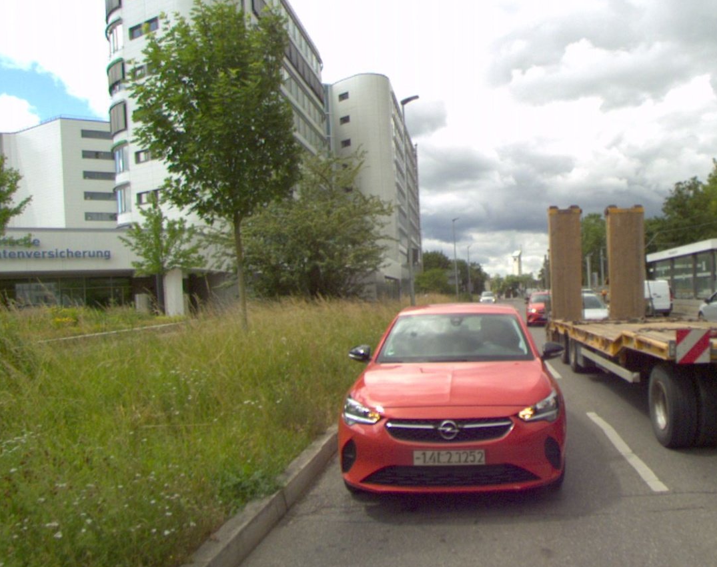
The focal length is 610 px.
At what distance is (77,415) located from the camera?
6.23 meters

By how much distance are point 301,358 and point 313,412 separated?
4.55 ft

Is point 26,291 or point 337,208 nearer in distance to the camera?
point 337,208

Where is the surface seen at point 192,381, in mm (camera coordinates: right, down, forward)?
(-1806, 1142, 7588)

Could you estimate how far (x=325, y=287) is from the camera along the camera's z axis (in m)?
21.6

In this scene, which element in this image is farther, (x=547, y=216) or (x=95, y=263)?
(x=95, y=263)

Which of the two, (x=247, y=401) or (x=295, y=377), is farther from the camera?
(x=295, y=377)

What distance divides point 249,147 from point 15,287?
146ft

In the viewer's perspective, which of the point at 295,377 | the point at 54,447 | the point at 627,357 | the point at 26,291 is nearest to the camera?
the point at 54,447

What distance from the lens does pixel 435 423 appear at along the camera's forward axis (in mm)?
4103

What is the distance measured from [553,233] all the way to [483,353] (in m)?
8.59

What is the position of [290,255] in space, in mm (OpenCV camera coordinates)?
(-1872, -851, 20100)

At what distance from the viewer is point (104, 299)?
46.6 meters

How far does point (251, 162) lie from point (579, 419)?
342 inches

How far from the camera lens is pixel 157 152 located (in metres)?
11.7

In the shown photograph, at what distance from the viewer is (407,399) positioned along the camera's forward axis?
14.8 feet

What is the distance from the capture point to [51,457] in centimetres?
539

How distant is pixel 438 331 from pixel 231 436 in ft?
6.80

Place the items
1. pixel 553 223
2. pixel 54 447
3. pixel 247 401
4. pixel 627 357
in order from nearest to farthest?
pixel 54 447, pixel 627 357, pixel 247 401, pixel 553 223

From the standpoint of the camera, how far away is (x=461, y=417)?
4.10 meters

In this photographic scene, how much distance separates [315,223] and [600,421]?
15013 millimetres

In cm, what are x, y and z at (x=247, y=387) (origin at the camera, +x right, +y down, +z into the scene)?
(-119, 123, 754)

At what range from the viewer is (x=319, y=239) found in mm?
19858
